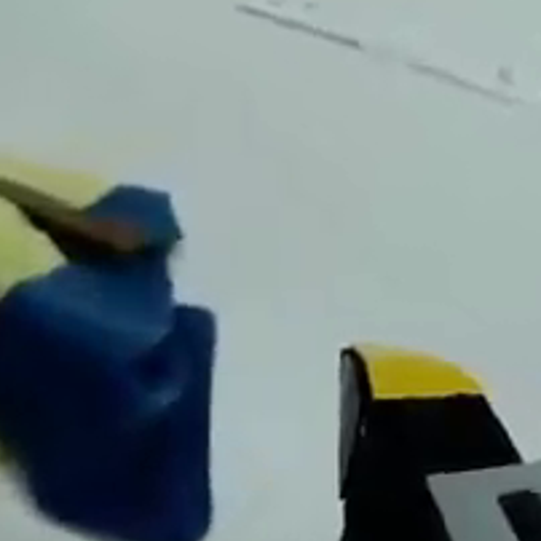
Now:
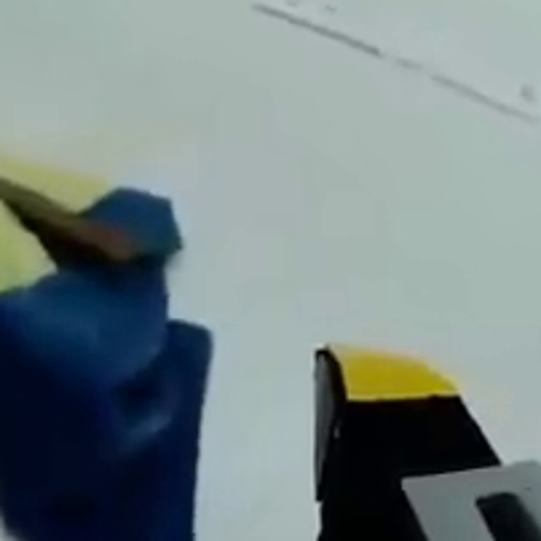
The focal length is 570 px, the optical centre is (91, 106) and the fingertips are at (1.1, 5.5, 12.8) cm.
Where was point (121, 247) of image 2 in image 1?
[126, 239]
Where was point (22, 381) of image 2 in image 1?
[44, 367]
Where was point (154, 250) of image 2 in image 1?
[156, 240]
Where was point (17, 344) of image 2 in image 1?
[38, 333]
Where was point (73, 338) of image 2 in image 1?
[87, 325]
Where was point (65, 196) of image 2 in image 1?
[70, 195]
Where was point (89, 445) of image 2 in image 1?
[108, 423]
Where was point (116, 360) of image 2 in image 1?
[127, 342]
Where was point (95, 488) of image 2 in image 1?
[115, 462]
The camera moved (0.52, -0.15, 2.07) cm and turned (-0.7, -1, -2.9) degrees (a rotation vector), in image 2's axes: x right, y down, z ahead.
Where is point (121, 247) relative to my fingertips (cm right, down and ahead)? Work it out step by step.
Same point in image 1: (126, 239)
Lens distortion: small
With the camera's turn undone = (126, 239) rotated by (0.7, 1, 2.9) degrees = (129, 234)
Disparity in y = 234 − 247 = -13 px
Pixels from centre = 234 − 106 = 128 px
Depth = (focal length × move down − pixels from centre × move ahead) ÷ disparity = (570 × (-0.15) − 128 × 2.07) ÷ (-13) = (-85.5 − 264.96) ÷ (-13) = -350.46 ÷ (-13) = 27.0 cm
Right of the camera ≈ 1.5 cm
Down from the camera ≈ 6.8 cm
From the fingertips = (right, down, depth) − fingertips = (1.5, 6.8, 27.0) − (1.1, 5.5, 12.8) = (0.4, 1.3, 14.2) cm
Between the fingers? no
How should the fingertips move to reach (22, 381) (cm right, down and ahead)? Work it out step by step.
Same point in image 1: (44, 367)
Lens distortion: too large to triangulate
Depth by eye ≈ 17.2 cm
Right of the camera ≈ -2.3 cm
Down from the camera ≈ 9.1 cm
From the fingertips = (right, down, depth) − fingertips = (-2.3, 9.1, 17.2) − (1.1, 5.5, 12.8) = (-3.4, 3.6, 4.4) cm
Between the fingers? no
